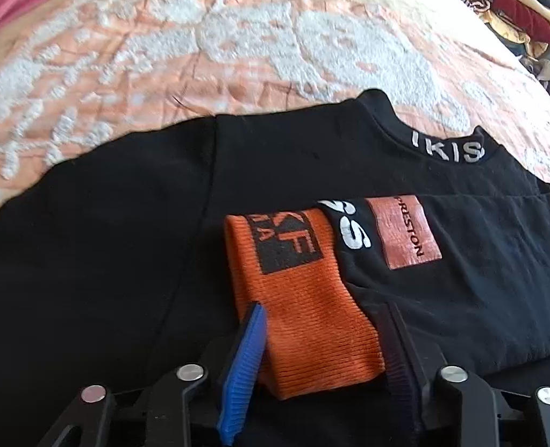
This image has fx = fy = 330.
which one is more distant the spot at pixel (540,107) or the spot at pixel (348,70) The spot at pixel (540,107)
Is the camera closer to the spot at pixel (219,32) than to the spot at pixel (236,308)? No
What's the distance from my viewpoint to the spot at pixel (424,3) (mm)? About 647 mm
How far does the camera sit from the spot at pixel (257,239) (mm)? About 148 mm
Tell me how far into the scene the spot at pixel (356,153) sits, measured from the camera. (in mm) About 209 mm
